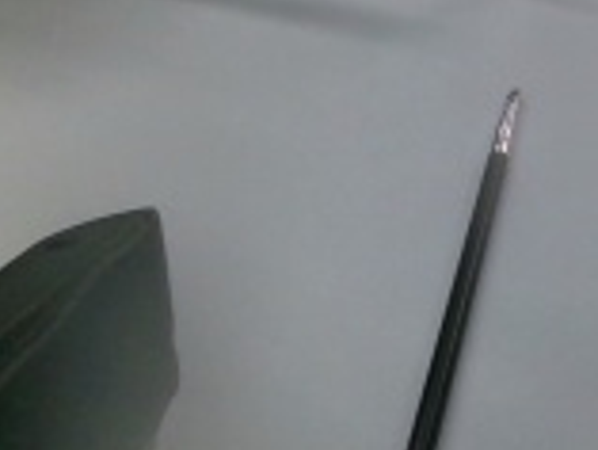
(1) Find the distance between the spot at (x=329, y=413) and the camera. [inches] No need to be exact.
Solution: 7
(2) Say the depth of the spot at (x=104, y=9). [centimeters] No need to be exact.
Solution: 34
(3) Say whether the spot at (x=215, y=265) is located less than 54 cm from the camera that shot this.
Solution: Yes.
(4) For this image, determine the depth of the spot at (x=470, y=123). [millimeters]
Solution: 253
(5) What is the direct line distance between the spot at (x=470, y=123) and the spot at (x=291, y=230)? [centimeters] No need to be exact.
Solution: 7
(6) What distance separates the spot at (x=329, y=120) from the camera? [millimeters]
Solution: 264
